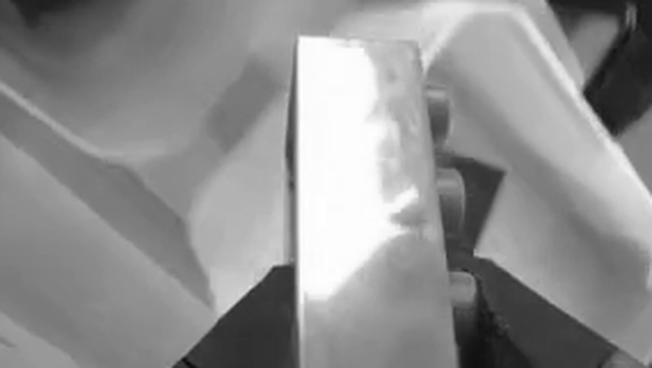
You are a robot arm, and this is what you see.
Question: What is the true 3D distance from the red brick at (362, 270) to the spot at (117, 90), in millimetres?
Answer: 157mm.

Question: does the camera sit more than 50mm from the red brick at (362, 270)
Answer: Yes.

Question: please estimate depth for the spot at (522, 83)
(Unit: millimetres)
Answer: 263mm.

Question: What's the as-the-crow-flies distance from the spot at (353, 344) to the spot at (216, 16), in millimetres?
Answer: 136mm.

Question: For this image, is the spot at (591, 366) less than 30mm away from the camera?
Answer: No.

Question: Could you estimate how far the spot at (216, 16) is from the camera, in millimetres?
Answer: 203mm.

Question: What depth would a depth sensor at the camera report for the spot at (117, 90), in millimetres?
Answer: 228mm.

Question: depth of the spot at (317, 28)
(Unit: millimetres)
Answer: 266mm.

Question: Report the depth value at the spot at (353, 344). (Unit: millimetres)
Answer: 87mm.

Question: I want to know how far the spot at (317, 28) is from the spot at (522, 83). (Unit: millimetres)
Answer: 75mm.

